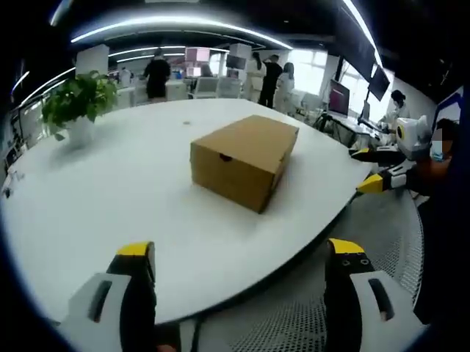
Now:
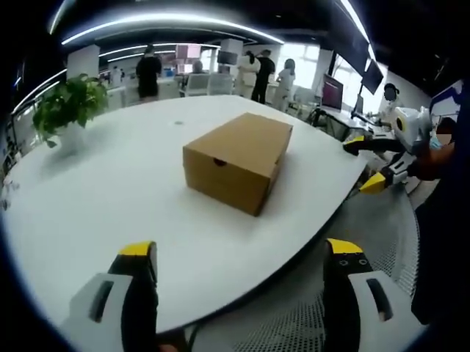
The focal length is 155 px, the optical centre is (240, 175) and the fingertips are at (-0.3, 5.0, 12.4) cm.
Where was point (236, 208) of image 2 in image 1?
[240, 205]
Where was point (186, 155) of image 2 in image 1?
[193, 150]
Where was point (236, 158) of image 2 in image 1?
[242, 154]
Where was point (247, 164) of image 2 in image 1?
[253, 160]
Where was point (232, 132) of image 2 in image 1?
[239, 131]
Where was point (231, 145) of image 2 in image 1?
[238, 142]
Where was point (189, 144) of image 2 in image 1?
[196, 140]
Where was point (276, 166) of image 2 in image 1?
[281, 164]
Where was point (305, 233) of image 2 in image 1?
[308, 233]
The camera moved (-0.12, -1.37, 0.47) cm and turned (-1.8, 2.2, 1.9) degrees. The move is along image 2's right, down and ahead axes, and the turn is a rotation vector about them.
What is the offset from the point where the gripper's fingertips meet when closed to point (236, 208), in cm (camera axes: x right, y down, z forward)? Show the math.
In image 1: (240, 205)
Lens distortion: small
Without the rotation = (240, 205) rotated by (1.8, -2.2, -1.9) degrees = (235, 200)
Shift in y = 200 - 208 = -8 px, too small to triangulate
Depth by eye ~ 28.1 cm
Right of the camera ~ -0.9 cm
Down from the camera ~ 6.2 cm
From the fingertips = (right, down, depth) - fingertips = (-0.9, 6.2, 28.1) - (-0.3, 5.0, 12.4) = (-0.6, 1.2, 15.7) cm
Between the fingers? no
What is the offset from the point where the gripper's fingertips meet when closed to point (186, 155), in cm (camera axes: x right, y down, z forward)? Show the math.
In image 1: (193, 150)
Lens distortion: small
Without the rotation = (193, 150) rotated by (1.8, -2.2, -1.9) degrees = (185, 146)
Shift in y = 146 - 155 = -9 px, too small to triangulate
Depth by eye ~ 25.7 cm
Right of the camera ~ -9.5 cm
Down from the camera ~ -3.5 cm
From the fingertips = (right, down, depth) - fingertips = (-9.5, -3.5, 25.7) - (-0.3, 5.0, 12.4) = (-9.2, -8.5, 13.3) cm
Between the fingers? no
